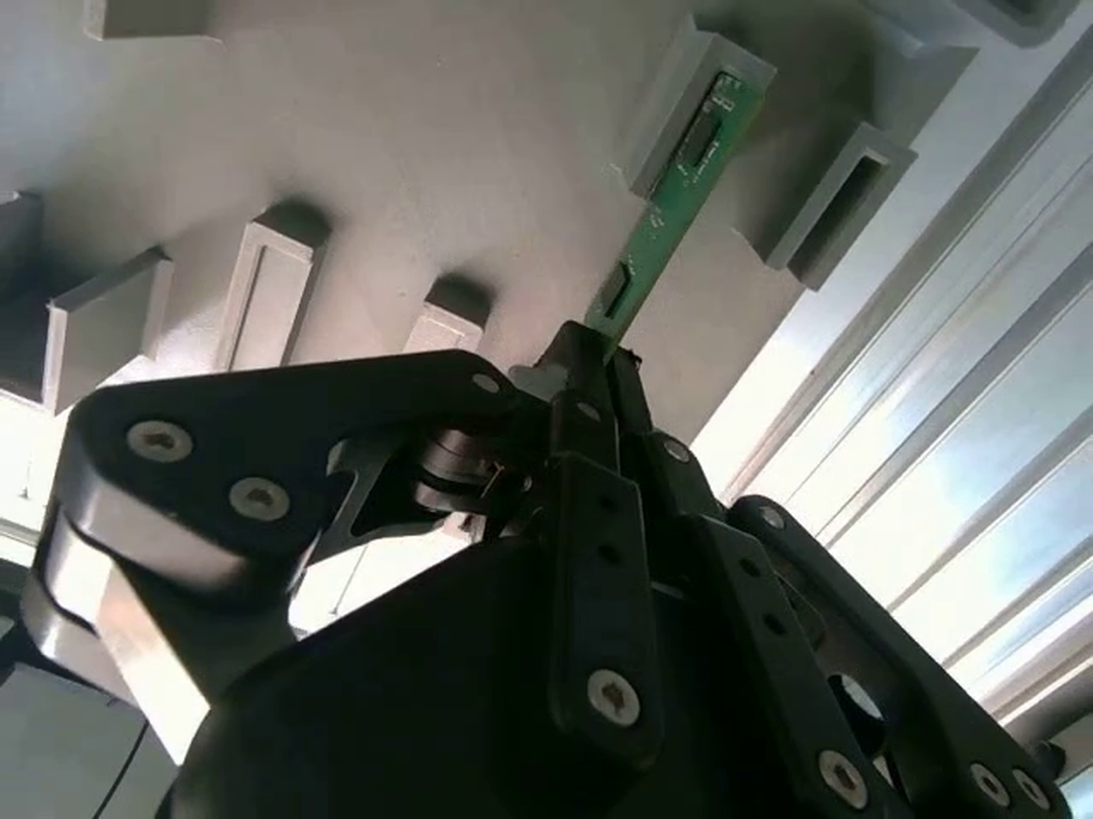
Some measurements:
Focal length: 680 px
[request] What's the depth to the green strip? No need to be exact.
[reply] 14 centimetres
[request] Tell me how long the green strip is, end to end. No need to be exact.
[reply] 6 centimetres
